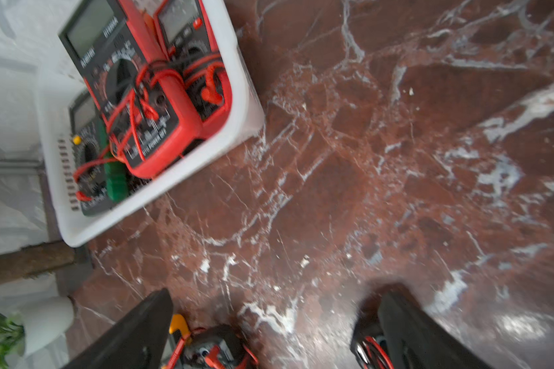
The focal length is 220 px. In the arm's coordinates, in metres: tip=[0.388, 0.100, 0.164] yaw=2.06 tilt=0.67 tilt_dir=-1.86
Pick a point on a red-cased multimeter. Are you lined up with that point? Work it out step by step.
Red-cased multimeter: pixel (152, 120)
Going straight down, the gripper lands at: (349, 223)
Error right in the picture ≈ -0.152 m
Error up in the picture ≈ 0.092 m
Picture right, in the arm's axes = (cos(yaw), sin(yaw)) = (cos(2.06), sin(2.06)) = (-0.470, 0.883)
Picture up, in the arm's axes = (-sin(yaw), cos(yaw)) = (-0.883, -0.470)
Move = error right × picture right + error up × picture up = -0.152 × (-0.470, 0.883) + 0.092 × (-0.883, -0.470) = (-0.010, -0.177) m
Goal = tip + move = (0.388, 0.100) + (-0.010, -0.177) = (0.378, -0.077) m
Distance to move = √((-0.010)² + (-0.177)²) = 0.177 m
Lined up (within 0.02 m)? 0.177 ≥ 0.02, so no
